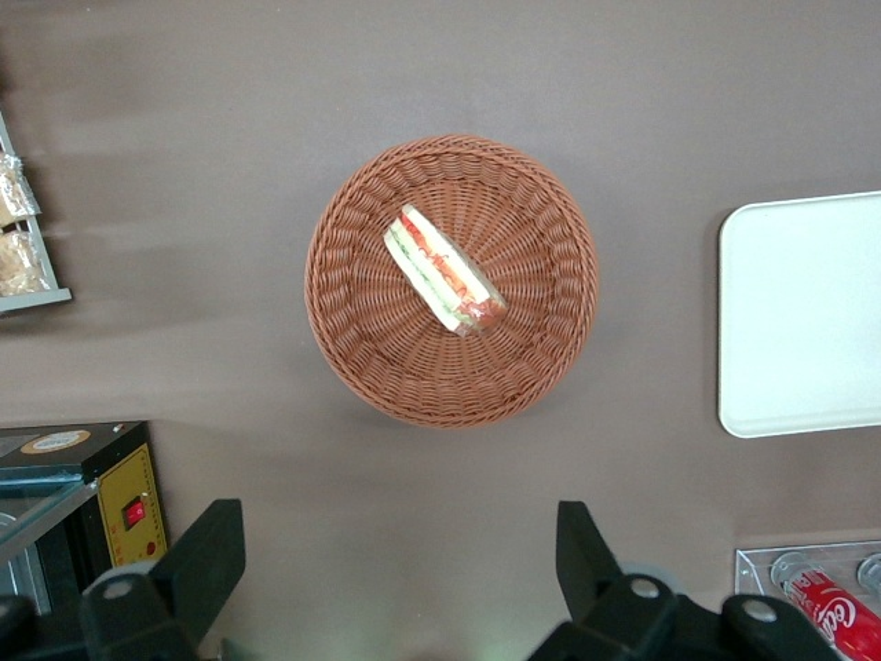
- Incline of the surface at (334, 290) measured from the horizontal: 60°
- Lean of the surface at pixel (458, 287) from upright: 53°
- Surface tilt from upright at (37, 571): 82°
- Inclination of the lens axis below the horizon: 79°
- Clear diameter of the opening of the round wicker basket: 27.3 cm
